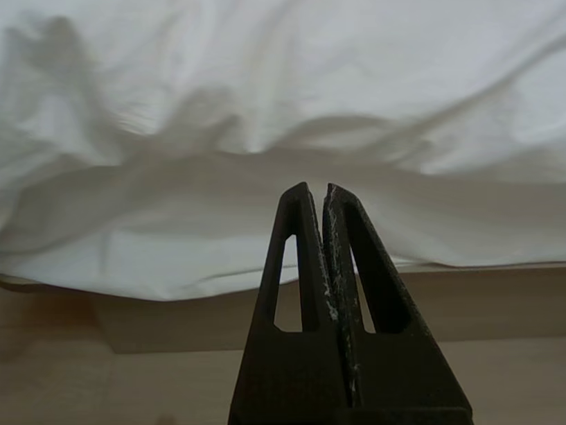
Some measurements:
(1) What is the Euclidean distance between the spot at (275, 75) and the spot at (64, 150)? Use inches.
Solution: Approx. 7.3 inches.
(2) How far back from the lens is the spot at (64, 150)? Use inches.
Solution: Approx. 14.6 inches.
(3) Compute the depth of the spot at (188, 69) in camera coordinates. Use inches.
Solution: Approx. 13.7 inches.
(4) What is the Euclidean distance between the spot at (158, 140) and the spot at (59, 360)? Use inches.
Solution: Approx. 23.6 inches.
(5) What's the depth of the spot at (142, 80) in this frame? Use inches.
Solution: Approx. 13.7 inches.
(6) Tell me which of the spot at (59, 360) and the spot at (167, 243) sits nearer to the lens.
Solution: The spot at (167, 243).
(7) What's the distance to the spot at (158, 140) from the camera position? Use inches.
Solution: Approx. 14.2 inches.
